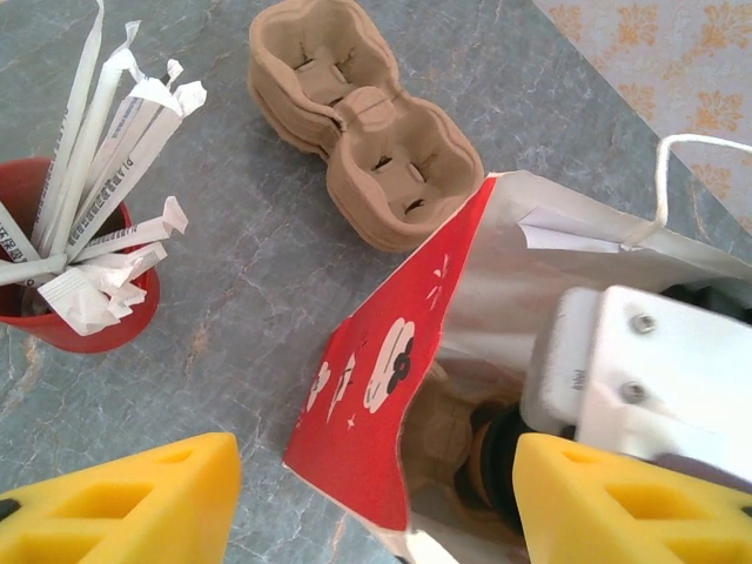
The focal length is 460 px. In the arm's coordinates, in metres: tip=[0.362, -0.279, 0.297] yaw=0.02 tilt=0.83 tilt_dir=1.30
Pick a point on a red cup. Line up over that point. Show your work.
Red cup: at (21, 176)
Where the gripper would land: (269, 446)
Gap right in the image ≈ -0.156 m
Gap up in the image ≈ 0.144 m
Image right, in the arm's axes = (cos(yaw), sin(yaw)) = (cos(0.02), sin(0.02)) = (1.000, 0.020)
Image up, in the arm's axes = (-sin(yaw), cos(yaw)) = (-0.020, 1.000)
Move = gap right · image right + gap up · image up = -0.156 · (1.000, 0.020) + 0.144 · (-0.020, 1.000) = (-0.159, 0.141) m
Target = tip + move = (0.362, -0.279) + (-0.159, 0.141) = (0.203, -0.138) m
Distance to move = √((-0.159)² + 0.141²) = 0.213 m
Lined up before moving (within 0.02 m)? 0.213 ≥ 0.02, so no
